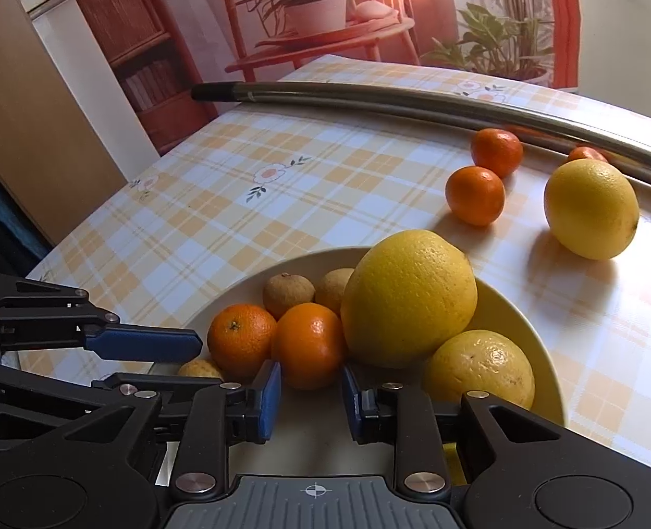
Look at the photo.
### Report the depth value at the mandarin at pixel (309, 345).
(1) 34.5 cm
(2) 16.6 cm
(2) 16.6 cm

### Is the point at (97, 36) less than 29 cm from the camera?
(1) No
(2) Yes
(1) No

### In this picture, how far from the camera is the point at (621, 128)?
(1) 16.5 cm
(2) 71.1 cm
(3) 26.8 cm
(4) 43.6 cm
(3) 26.8 cm

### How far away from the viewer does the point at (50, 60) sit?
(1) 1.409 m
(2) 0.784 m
(2) 0.784 m

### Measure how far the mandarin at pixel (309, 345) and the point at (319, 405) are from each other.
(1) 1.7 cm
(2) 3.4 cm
(2) 3.4 cm

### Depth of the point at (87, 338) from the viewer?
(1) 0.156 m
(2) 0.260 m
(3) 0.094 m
(1) 0.156 m

